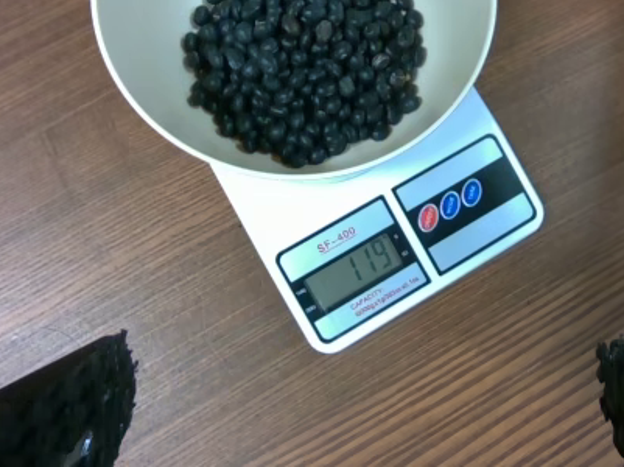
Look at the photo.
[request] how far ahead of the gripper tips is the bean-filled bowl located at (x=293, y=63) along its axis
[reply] 7.3 inches
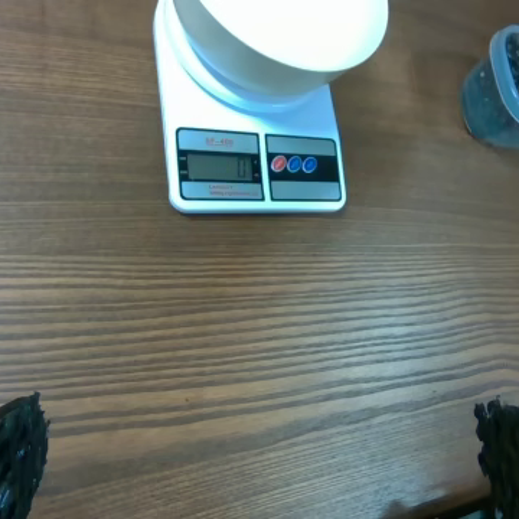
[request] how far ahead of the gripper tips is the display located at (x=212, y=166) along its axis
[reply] 11.0 inches
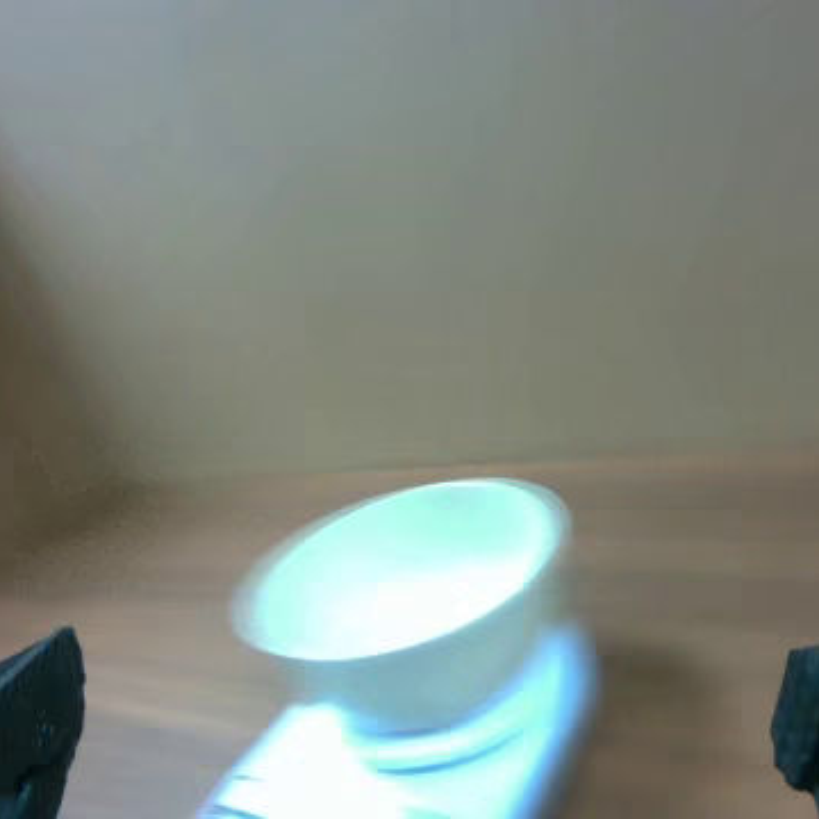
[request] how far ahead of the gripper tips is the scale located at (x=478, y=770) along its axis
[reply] 6.7 inches
